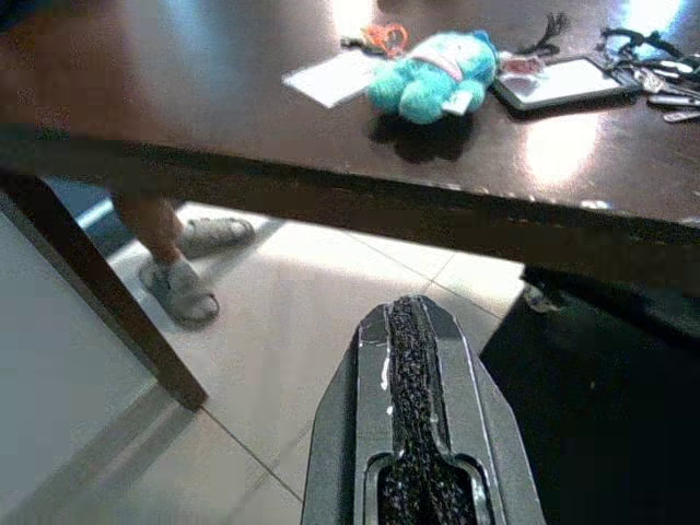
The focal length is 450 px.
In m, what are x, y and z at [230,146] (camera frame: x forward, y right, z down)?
(0.315, -0.088, -0.084)

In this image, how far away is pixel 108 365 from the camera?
0.79 metres

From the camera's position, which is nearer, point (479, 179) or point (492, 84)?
point (479, 179)

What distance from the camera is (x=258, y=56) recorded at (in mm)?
406

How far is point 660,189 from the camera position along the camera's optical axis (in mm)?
258

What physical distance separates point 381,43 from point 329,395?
0.37 metres

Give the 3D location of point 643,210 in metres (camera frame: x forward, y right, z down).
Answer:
(0.248, 0.159, -0.031)

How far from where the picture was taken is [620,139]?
291 mm

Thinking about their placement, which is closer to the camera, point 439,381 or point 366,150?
point 439,381

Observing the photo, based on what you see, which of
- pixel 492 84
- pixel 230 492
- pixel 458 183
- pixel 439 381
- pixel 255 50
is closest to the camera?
pixel 439 381

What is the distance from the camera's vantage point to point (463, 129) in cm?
30.8

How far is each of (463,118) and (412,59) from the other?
5.3cm

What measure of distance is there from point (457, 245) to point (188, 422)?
831mm

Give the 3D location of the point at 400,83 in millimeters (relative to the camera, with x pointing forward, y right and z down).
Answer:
(299, 30, -122)

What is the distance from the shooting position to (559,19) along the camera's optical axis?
0.37 meters

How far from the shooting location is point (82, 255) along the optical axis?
0.60 metres

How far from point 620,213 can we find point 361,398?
234 mm

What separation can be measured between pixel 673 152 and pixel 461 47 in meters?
0.15

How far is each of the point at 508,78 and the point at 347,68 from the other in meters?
0.13

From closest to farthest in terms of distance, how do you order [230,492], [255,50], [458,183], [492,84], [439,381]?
[439,381] → [458,183] → [492,84] → [255,50] → [230,492]

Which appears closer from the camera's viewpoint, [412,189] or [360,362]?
[360,362]

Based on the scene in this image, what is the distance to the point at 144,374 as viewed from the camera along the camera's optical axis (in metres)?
0.86

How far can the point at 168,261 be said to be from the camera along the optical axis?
108.5cm
